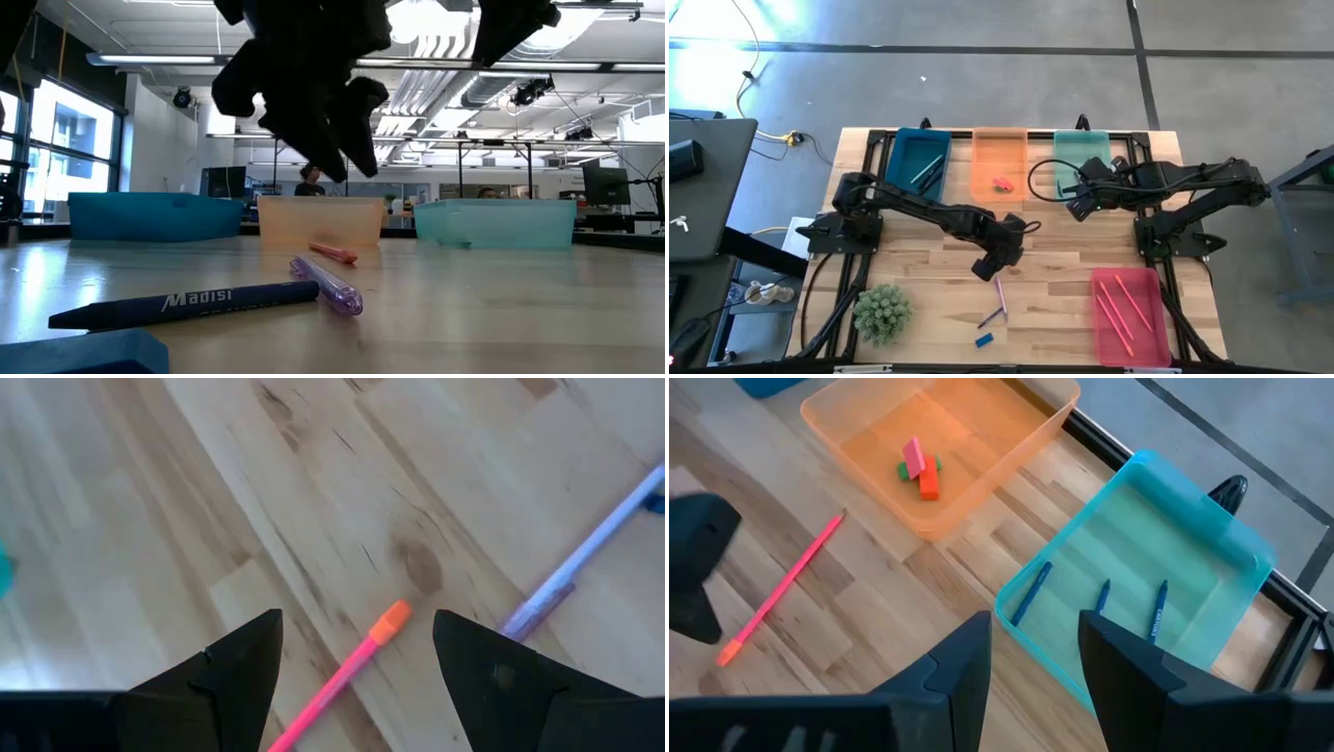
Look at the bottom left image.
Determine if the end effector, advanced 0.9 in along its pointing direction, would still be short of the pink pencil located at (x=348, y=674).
yes
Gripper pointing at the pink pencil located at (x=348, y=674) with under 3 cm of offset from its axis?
no
